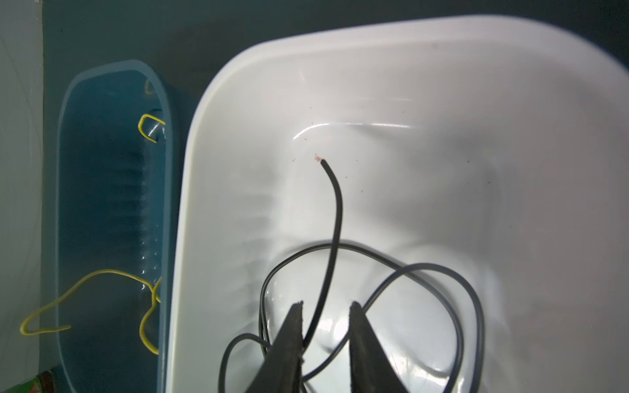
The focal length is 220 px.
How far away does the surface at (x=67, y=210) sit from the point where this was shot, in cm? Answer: 19 cm.
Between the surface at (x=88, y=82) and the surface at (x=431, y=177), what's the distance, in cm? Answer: 25 cm.
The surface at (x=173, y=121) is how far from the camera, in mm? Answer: 119 mm.
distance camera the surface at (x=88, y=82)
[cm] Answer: 17 cm.
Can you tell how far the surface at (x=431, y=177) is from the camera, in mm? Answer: 118 mm.
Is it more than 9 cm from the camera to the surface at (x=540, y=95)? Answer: No.
